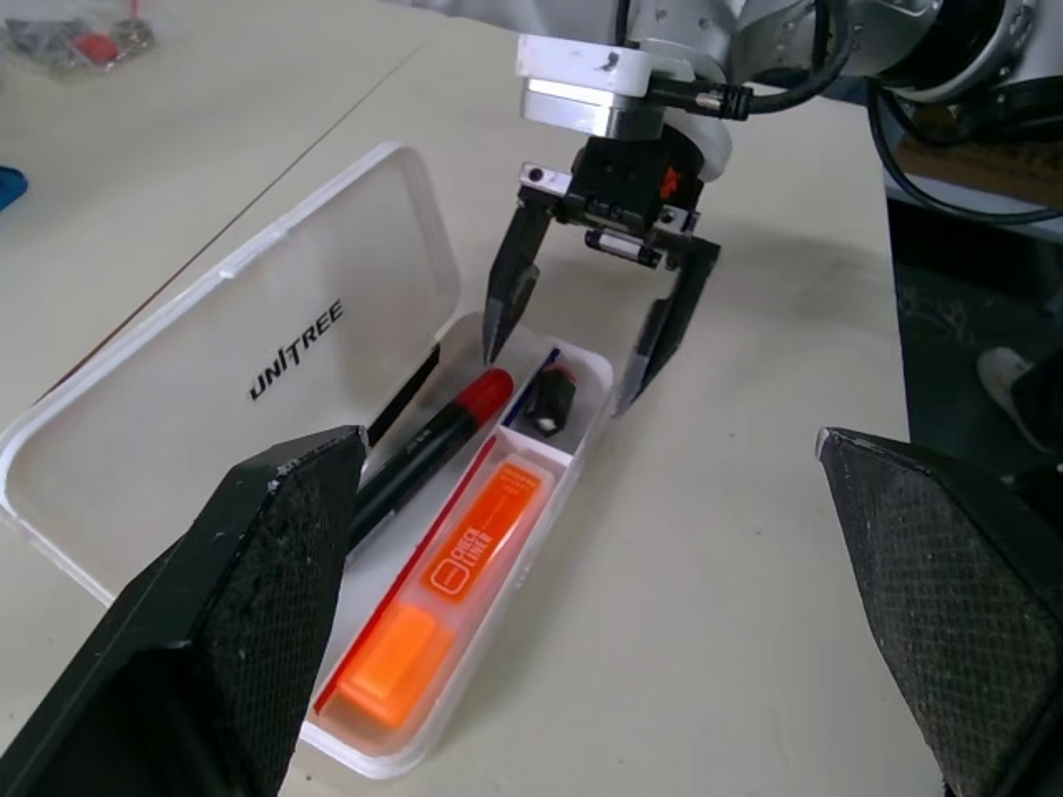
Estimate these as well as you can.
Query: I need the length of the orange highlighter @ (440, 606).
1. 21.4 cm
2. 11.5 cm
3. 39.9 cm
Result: 2.
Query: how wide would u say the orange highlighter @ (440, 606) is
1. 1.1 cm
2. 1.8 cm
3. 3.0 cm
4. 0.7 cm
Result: 3.
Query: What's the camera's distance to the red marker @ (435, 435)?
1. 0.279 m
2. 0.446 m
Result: 1.
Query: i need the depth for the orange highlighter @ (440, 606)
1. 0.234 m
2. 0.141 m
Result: 1.
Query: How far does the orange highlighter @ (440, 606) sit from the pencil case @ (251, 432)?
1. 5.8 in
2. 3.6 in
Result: 2.
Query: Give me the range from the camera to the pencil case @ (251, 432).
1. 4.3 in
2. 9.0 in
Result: 2.
